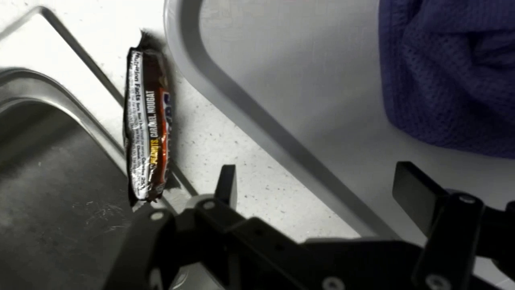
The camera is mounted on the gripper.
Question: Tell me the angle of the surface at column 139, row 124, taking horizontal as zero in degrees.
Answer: ~18 degrees.

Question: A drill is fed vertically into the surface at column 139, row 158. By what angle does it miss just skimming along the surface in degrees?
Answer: ~73 degrees.

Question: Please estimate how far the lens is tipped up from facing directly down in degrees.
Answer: ~24 degrees.

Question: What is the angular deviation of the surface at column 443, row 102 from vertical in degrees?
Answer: ~58 degrees.

